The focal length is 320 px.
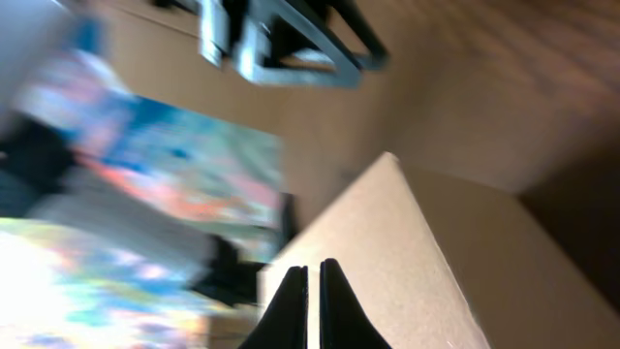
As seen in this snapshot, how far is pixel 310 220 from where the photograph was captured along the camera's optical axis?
1.905 feet

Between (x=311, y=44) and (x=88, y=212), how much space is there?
1.043 feet

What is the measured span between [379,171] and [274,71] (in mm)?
96

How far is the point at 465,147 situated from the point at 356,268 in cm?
15.9

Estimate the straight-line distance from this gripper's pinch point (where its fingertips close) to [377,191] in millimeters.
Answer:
85

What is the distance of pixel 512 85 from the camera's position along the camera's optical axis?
0.23 meters

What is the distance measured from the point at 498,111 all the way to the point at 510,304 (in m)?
0.16

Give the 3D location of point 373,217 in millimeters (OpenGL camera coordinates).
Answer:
(34, -23, -162)

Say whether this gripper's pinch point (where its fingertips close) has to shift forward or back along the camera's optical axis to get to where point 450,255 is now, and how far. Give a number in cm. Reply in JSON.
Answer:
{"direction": "forward", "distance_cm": 3.0}

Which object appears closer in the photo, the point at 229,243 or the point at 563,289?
the point at 563,289

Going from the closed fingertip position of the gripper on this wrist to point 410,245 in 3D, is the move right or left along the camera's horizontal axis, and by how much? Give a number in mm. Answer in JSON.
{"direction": "right", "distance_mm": 45}

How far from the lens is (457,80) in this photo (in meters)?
0.28

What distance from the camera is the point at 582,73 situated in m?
0.18

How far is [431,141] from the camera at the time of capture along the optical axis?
30.1cm

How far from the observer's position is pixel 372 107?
439 mm

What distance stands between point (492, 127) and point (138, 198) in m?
0.40

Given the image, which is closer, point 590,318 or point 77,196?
point 590,318

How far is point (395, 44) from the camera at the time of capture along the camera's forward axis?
0.41 meters

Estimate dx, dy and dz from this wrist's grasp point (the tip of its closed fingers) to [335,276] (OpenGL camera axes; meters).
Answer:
(0.008, 0.008, 0.013)

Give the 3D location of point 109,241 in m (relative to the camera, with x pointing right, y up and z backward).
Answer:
(-0.238, -0.083, -0.377)

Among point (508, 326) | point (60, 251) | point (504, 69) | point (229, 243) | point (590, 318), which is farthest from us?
point (60, 251)

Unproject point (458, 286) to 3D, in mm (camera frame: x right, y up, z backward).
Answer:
(55, -41, -114)

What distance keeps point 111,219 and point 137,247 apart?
0.05 m

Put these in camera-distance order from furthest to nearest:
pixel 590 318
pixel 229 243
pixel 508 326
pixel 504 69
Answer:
pixel 229 243, pixel 504 69, pixel 590 318, pixel 508 326

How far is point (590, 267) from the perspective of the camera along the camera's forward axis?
6.20 inches

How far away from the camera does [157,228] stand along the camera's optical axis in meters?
0.40

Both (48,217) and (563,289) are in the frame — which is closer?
(563,289)
